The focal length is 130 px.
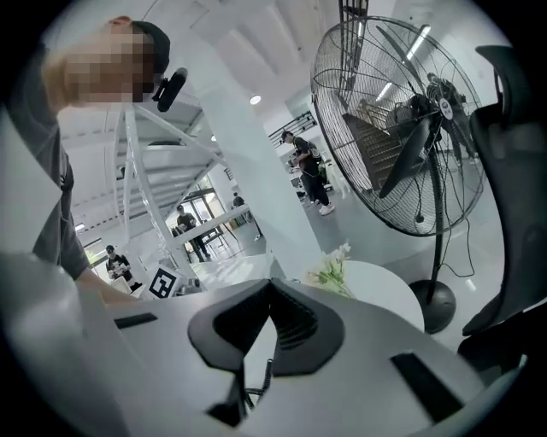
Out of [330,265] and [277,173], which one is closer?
[330,265]

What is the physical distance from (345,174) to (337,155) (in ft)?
0.17

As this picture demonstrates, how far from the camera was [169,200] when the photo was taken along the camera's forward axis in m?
1.10

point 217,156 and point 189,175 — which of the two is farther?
point 189,175

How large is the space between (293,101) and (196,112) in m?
6.03

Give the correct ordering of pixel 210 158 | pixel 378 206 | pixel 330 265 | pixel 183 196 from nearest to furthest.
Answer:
pixel 378 206 → pixel 330 265 → pixel 210 158 → pixel 183 196

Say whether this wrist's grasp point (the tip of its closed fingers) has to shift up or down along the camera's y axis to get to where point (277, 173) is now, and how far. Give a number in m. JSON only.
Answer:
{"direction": "up", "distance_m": 0.279}

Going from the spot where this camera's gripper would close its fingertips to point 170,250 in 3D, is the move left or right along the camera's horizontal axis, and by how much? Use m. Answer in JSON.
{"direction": "left", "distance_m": 0.340}

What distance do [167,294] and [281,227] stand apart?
58.7cm

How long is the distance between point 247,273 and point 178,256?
0.58 metres

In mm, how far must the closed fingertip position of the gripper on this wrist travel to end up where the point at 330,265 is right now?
346

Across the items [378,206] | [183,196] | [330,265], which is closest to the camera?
[378,206]

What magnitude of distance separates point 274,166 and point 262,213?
262 millimetres

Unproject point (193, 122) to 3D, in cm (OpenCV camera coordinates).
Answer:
(-65.7, -77.1, 81.6)

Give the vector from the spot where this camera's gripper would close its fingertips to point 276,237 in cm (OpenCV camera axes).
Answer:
(2.2, 6.9, 61.9)

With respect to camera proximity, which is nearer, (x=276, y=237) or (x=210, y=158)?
(x=276, y=237)

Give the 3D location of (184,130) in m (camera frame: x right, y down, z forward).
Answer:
(-0.770, -0.742, 0.852)

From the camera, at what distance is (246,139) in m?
0.61

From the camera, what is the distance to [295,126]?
5.08 meters

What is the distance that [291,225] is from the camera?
27.52 inches

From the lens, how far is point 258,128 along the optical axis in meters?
0.62

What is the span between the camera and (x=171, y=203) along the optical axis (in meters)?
1.23

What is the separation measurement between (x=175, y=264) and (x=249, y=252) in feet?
6.47

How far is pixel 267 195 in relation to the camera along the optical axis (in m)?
0.68

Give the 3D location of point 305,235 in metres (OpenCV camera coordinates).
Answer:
(0.184, 0.110, 0.731)

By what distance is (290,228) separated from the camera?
2.298 ft

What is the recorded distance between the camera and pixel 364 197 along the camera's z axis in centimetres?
28.7
